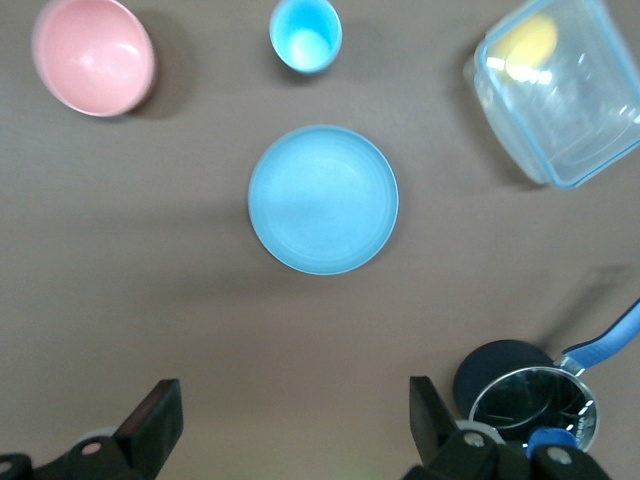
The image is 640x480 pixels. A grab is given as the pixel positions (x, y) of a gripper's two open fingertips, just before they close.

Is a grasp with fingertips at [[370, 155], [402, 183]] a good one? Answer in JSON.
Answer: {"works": false, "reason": "slips"}

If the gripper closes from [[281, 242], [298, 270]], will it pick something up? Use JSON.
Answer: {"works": false, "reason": "finger_hits_object"}

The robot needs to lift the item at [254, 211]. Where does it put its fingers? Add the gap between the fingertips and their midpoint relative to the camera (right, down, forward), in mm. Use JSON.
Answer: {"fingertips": [[277, 267], [302, 245]], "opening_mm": 49, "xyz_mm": [-47, 21, 556]}

